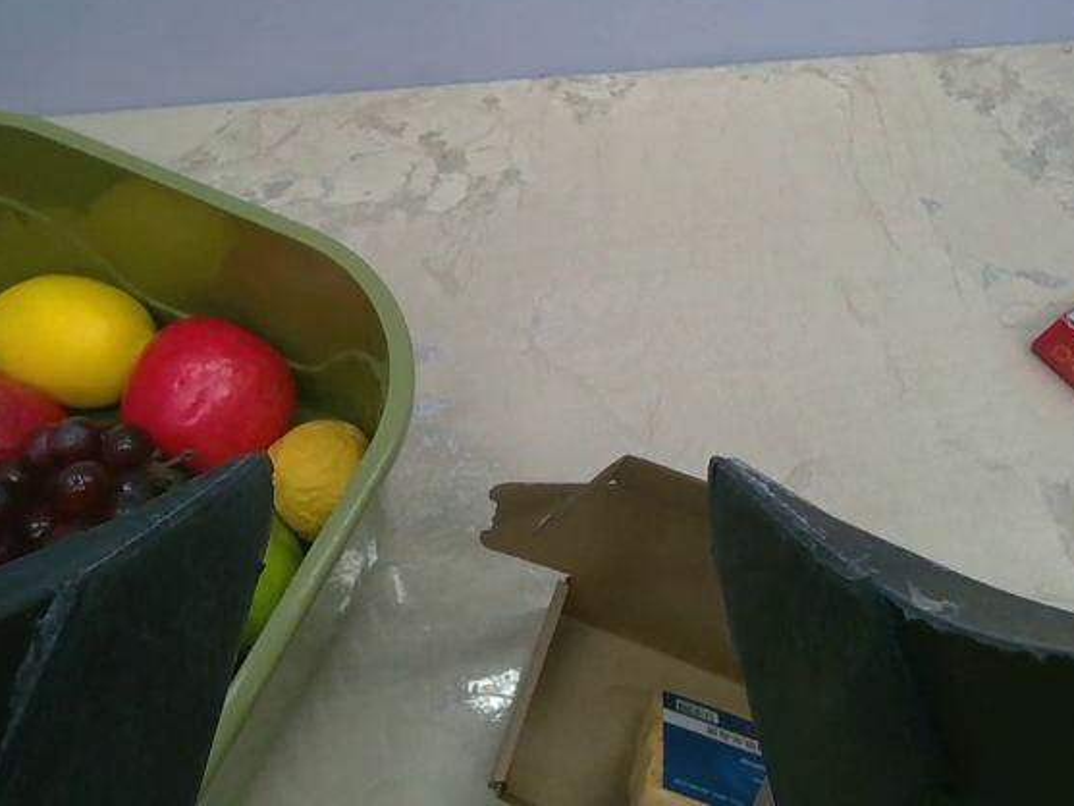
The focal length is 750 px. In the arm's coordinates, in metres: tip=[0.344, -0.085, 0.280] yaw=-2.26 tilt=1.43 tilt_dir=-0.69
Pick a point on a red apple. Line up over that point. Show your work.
Red apple: at (211, 390)
Going straight down, the gripper lands at: (469, 697)
Offset right in the picture: about -0.123 m
Offset up in the picture: about 0.110 m
Picture right, in the arm's axes = (cos(yaw), sin(yaw)) = (cos(-2.26), sin(-2.26)) = (-0.636, -0.772)
Picture up, in the arm's axes = (-sin(yaw), cos(yaw)) = (0.772, -0.636)
Move = offset right * picture right + offset up * picture up = -0.123 * (-0.636, -0.772) + 0.110 * (0.772, -0.636) = (0.163, 0.025) m
Target = tip + move = (0.344, -0.085) + (0.163, 0.025) = (0.507, -0.060) m
Distance to move = sqrt(0.163^2 + 0.025^2) = 0.165 m
Lined up before moving (within 0.02 m)? 0.165 >= 0.02, so no
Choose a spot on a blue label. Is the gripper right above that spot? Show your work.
Blue label: at (712, 752)
Going straight down, the gripper lands at: (469, 697)
Offset right in the picture: about 0.104 m
Offset up in the picture: about -0.028 m
Picture right, in the arm's axes = (cos(yaw), sin(yaw)) = (cos(-2.26), sin(-2.26)) = (-0.636, -0.772)
Picture up, in the arm's axes = (-sin(yaw), cos(yaw)) = (0.772, -0.636)
Move = offset right * picture right + offset up * picture up = 0.104 * (-0.636, -0.772) + (-0.028) * (0.772, -0.636) = (-0.088, -0.062) m
Target = tip + move = (0.344, -0.085) + (-0.088, -0.062) = (0.256, -0.147) m
Distance to move = sqrt((-0.088)^2 + (-0.062)^2) = 0.108 m
Lined up (within 0.02 m)? 0.108 >= 0.02, so no
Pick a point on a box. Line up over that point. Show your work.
Box: at (635, 627)
Going straight down, the gripper lands at: (469, 697)
Offset right in the picture: about 0.082 m
Offset up in the picture: about 0.031 m
Picture right, in the arm's axes = (cos(yaw), sin(yaw)) = (cos(-2.26), sin(-2.26)) = (-0.636, -0.772)
Picture up, in the arm's axes = (-sin(yaw), cos(yaw)) = (0.772, -0.636)
Move = offset right * picture right + offset up * picture up = 0.082 * (-0.636, -0.772) + 0.031 * (0.772, -0.636) = (-0.028, -0.083) m
Target = tip + move = (0.344, -0.085) + (-0.028, -0.083) = (0.316, -0.168) m
Distance to move = sqrt((-0.028)^2 + (-0.083)^2) = 0.088 m
Lined up before moving (within 0.02 m)? 0.088 >= 0.02, so no
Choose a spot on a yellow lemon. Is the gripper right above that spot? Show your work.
Yellow lemon: at (68, 334)
Going straight down, the gripper lands at: (469, 697)
Offset right in the picture: about -0.203 m
Offset up in the picture: about 0.145 m
Picture right, in the arm's axes = (cos(yaw), sin(yaw)) = (cos(-2.26), sin(-2.26)) = (-0.636, -0.772)
Picture up, in the arm's axes = (-sin(yaw), cos(yaw)) = (0.772, -0.636)
Move = offset right * picture right + offset up * picture up = -0.203 * (-0.636, -0.772) + 0.145 * (0.772, -0.636) = (0.241, 0.064) m
Target = tip + move = (0.344, -0.085) + (0.241, 0.064) = (0.585, -0.021) m
Distance to move = sqrt(0.241^2 + 0.064^2) = 0.249 m
Lined up (within 0.02 m)? 0.249 >= 0.02, so no
